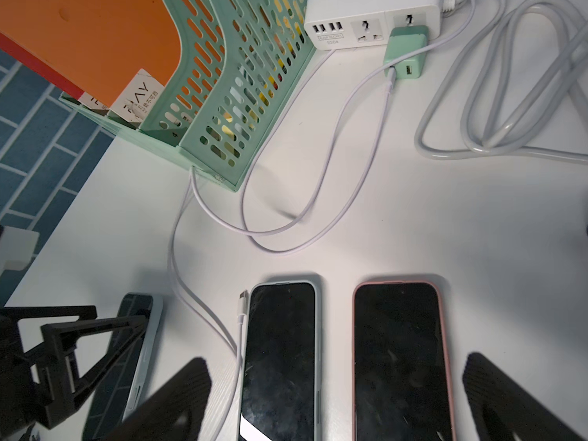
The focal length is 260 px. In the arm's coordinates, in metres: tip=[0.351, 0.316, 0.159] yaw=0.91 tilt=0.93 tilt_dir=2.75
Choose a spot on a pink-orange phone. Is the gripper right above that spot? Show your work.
Pink-orange phone: at (399, 357)
Where the gripper would land: (387, 351)
Offset right in the picture ≈ 0.009 m
Offset up in the picture ≈ -0.004 m
Picture right, in the arm's axes = (cos(yaw), sin(yaw)) = (cos(0.91), sin(0.91)) = (0.614, 0.790)
Picture up, in the arm's axes = (-sin(yaw), cos(yaw)) = (-0.790, 0.614)
Move = offset right × picture right + offset up × picture up = 0.009 × (0.614, 0.790) + (-0.004) × (-0.790, 0.614) = (0.009, 0.005) m
Target = tip + move = (0.351, 0.316) + (0.009, 0.005) = (0.360, 0.321) m
Length of the move = √(0.009² + 0.005²) = 0.010 m
Lined up (within 0.02 m)? 0.010 < 0.02, so yes
